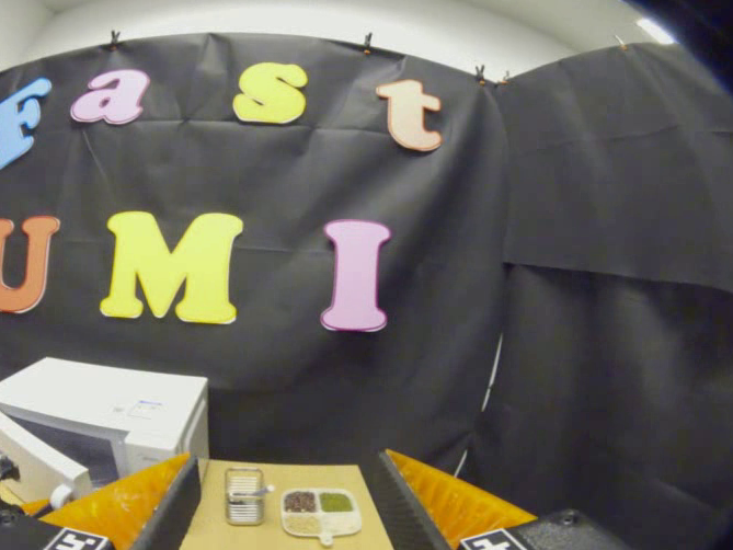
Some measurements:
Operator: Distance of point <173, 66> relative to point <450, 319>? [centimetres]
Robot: Straight line: 111.9 centimetres.
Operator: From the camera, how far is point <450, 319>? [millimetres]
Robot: 928 millimetres.
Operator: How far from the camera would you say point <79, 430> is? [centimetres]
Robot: I'd estimate 34.6 centimetres.
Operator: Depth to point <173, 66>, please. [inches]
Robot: Roughly 28.8 inches.
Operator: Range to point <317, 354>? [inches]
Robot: Depth: 32.4 inches.
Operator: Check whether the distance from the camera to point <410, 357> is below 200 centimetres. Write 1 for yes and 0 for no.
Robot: 1
